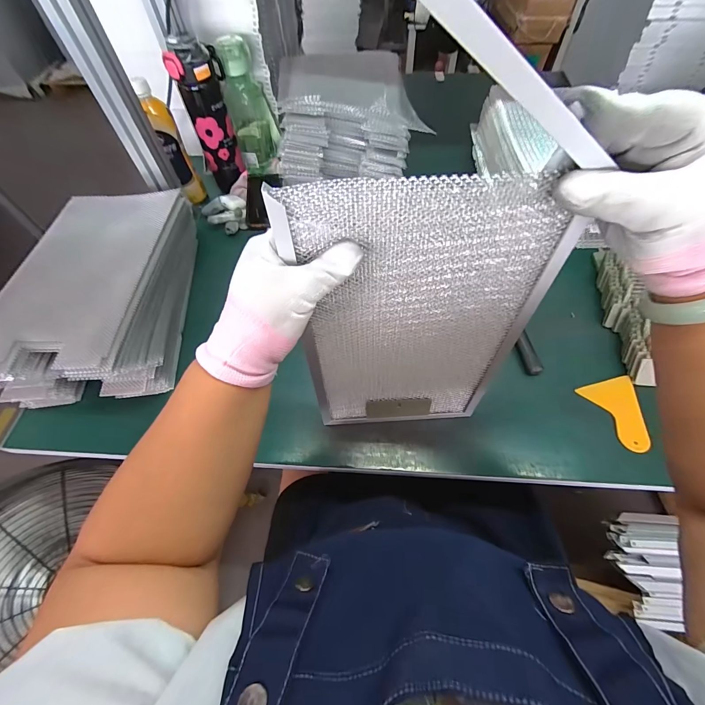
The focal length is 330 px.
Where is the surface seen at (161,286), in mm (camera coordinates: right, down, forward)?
(-289, -99, 494)

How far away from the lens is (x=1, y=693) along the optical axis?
15.4 cm

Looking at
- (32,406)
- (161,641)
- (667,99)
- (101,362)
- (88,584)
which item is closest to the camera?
(667,99)

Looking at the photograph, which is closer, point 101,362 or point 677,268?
point 677,268

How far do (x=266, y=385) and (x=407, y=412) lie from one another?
0.792 feet

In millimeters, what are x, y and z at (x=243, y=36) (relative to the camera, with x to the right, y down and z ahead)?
(-210, -613, 634)

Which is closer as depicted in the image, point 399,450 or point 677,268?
point 677,268

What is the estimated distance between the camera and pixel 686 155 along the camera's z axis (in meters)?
0.17

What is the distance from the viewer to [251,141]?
77.0cm

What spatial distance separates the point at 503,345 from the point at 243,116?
0.76 metres

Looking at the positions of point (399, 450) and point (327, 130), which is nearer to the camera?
point (399, 450)

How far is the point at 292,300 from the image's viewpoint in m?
0.22

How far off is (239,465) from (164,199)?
56.2 centimetres

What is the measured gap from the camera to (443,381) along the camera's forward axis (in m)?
0.40

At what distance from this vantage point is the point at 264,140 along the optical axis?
750mm

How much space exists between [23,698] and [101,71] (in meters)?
0.66

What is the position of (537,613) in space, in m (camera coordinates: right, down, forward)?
(0.115, 0.163, 0.204)

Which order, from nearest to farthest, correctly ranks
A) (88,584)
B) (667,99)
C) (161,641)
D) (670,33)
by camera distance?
(667,99) < (161,641) < (88,584) < (670,33)

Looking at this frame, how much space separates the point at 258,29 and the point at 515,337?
0.76 metres

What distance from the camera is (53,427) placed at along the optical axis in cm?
53.6

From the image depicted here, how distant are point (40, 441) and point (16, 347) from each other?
188mm

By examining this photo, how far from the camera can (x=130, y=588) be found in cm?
22.3

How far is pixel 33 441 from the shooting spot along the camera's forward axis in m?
0.51
